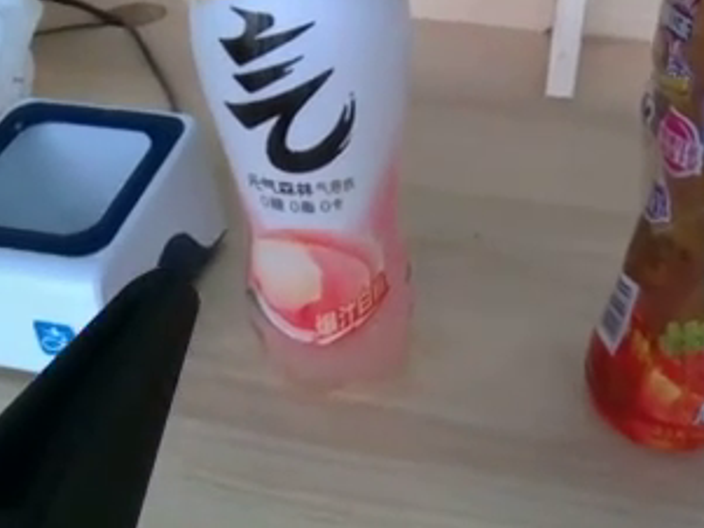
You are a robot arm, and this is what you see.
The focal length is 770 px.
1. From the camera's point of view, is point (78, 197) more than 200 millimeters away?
yes
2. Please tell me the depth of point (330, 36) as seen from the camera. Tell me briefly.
By my estimate, point (330, 36) is 212 millimeters from the camera.
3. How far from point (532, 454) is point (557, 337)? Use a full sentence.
In the real scene, point (557, 337) and point (532, 454) are separated by 65 millimeters, point to point.
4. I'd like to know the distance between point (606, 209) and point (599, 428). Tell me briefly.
The Euclidean distance from point (606, 209) to point (599, 428) measures 147 millimeters.
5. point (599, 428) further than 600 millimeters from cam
no
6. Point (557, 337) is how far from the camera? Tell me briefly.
The range from the camera to point (557, 337) is 333 millimeters.
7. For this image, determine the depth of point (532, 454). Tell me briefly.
Point (532, 454) lies at roughly 288 millimeters from the camera.
